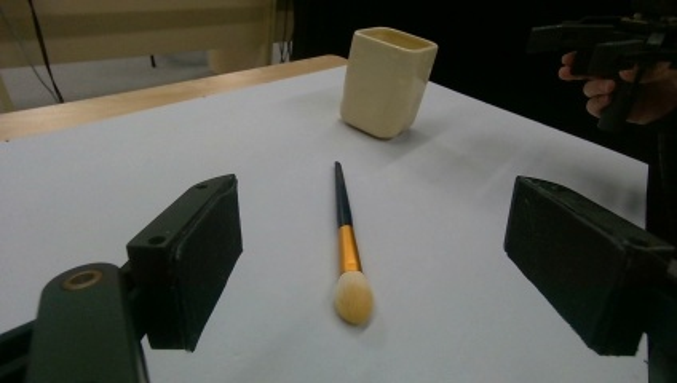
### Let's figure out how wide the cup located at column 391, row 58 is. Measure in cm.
9.2cm

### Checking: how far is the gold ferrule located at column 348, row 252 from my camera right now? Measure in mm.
254mm

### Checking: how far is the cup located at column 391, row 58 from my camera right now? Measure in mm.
369mm

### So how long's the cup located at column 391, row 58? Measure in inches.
5.2in

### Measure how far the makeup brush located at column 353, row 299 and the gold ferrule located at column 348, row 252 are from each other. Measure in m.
0.043m

